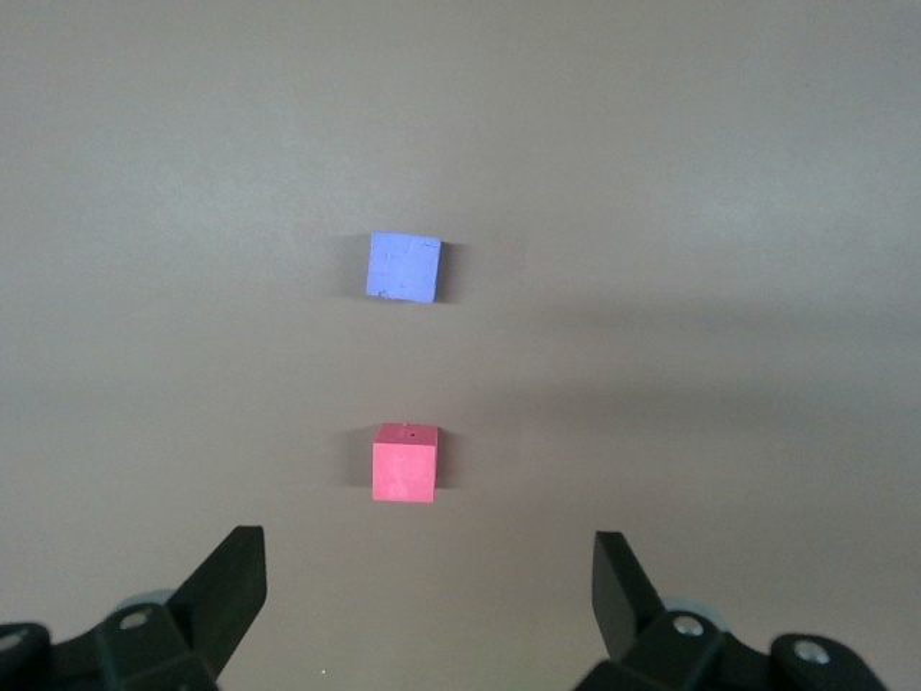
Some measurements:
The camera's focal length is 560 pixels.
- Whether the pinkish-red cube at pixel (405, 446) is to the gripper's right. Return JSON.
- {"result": false}
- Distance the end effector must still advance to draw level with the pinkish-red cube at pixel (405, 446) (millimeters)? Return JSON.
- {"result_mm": 368}
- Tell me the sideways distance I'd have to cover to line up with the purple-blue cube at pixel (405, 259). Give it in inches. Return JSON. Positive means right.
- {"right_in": -1.7}
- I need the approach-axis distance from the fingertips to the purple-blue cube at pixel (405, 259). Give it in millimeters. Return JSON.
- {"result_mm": 350}
